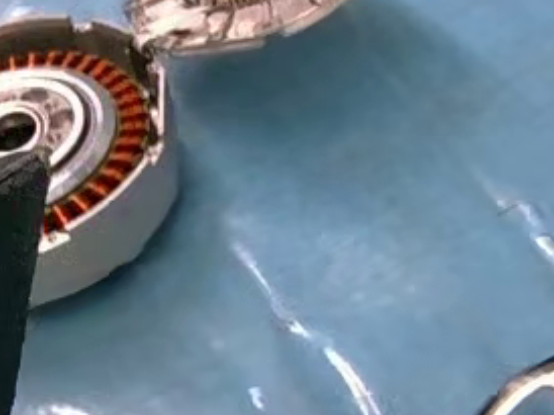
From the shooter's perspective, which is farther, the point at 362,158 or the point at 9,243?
the point at 362,158

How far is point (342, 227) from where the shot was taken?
0.750 feet

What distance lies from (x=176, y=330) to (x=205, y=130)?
0.071m

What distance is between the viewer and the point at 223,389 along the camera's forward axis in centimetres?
20.2

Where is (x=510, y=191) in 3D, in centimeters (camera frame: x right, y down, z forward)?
(6.6, -0.5, 23.2)

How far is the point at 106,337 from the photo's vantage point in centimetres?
21.3

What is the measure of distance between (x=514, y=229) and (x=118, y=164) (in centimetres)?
10.9

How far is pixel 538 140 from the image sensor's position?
0.242m

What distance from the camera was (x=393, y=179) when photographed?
238mm

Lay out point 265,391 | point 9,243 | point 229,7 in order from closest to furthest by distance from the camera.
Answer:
1. point 9,243
2. point 265,391
3. point 229,7

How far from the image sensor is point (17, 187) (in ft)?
0.296

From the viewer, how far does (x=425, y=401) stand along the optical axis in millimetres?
197

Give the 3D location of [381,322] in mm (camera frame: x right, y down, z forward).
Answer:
(26, 29, 210)

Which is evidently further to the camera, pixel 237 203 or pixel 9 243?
pixel 237 203

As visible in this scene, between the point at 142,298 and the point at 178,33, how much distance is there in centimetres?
7.7

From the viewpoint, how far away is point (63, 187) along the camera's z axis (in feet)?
0.682

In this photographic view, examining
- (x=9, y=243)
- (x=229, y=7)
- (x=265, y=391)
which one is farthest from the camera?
(x=229, y=7)

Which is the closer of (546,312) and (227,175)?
(546,312)

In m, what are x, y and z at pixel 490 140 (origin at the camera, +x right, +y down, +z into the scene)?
(0.064, -0.020, 0.244)

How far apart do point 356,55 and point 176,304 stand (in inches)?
4.32

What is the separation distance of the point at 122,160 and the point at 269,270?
0.050 metres

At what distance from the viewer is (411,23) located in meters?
0.280

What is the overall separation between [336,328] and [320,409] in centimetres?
2.2
